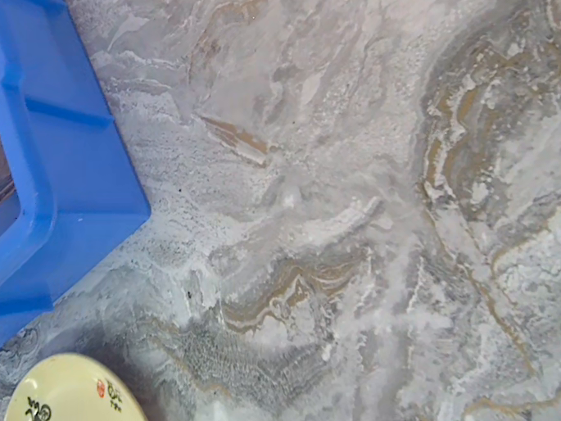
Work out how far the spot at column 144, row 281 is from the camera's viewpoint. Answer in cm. Roughly 33.2 centimeters from the viewpoint.
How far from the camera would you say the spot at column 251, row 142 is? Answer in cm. Approximately 29.8 centimeters.
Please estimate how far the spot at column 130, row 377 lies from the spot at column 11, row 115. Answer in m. Straight line: 0.165 meters.
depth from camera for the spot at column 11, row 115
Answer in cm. Depth: 25.0 centimeters.
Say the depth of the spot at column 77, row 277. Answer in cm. Maybe 35.1 centimeters.
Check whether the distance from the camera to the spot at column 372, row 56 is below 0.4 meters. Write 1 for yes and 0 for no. 1
